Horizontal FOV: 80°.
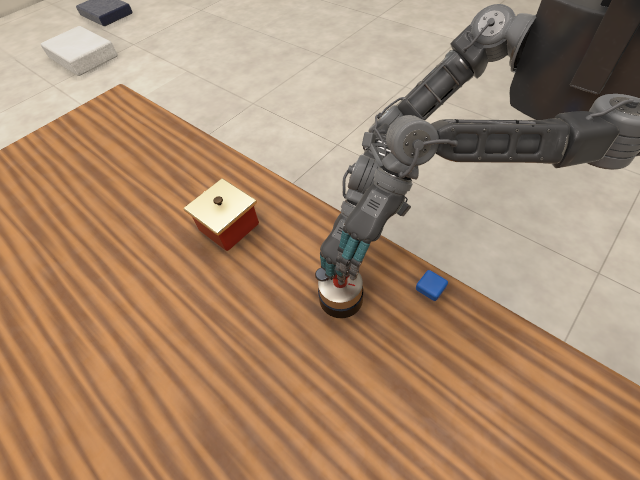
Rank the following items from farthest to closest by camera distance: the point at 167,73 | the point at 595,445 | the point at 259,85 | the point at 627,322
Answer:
the point at 167,73
the point at 259,85
the point at 627,322
the point at 595,445

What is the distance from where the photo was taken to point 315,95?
2.850 metres

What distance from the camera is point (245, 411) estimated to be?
81.7 centimetres

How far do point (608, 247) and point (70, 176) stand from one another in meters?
2.388

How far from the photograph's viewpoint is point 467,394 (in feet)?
2.646

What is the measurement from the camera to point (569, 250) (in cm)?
191.8

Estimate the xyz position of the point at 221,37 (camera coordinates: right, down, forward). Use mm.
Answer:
(-898, -1846, 3482)

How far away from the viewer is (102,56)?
3297 mm

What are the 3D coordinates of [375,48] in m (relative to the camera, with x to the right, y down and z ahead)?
(0.463, -1.597, 3.186)

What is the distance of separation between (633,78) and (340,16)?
3322 millimetres

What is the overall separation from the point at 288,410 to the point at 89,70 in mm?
3608

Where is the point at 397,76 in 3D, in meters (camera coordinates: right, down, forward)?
(0.593, -1.251, 2.923)

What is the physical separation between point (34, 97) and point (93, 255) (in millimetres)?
2872

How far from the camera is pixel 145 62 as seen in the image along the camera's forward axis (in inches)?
130.28

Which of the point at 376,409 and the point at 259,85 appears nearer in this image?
the point at 376,409

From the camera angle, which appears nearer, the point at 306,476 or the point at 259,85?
the point at 306,476

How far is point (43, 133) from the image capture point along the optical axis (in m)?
1.454

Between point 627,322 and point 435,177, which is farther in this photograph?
point 435,177

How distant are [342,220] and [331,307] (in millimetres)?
244

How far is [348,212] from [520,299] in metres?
1.402

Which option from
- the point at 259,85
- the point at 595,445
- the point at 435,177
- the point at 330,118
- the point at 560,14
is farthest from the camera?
the point at 259,85

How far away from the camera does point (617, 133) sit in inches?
23.64

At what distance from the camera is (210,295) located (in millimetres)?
989
